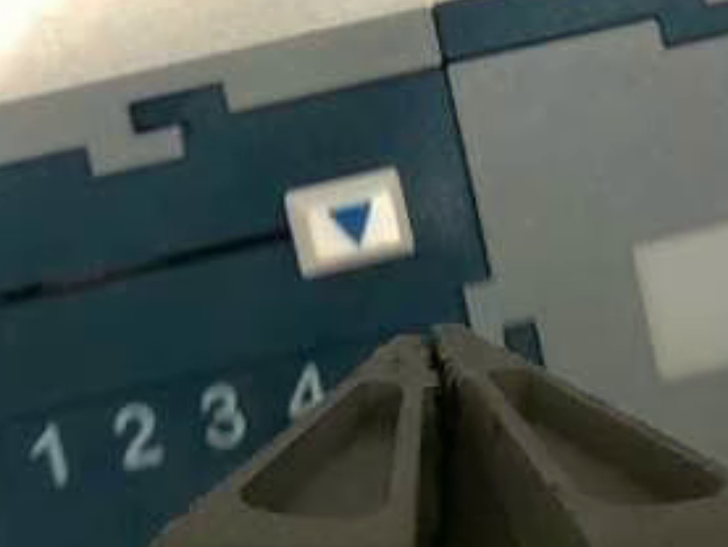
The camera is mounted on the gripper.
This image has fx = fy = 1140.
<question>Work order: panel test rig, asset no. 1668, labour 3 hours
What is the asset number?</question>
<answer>Asset no. 1668</answer>
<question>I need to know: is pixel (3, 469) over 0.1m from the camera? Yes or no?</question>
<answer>Yes</answer>
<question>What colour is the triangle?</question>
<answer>The triangle is blue.</answer>
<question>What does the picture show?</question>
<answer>A close-up of a dark blue and grey panel with a white slider in a slot and printed numbers, with a gripper's two jaws in the foreground.</answer>
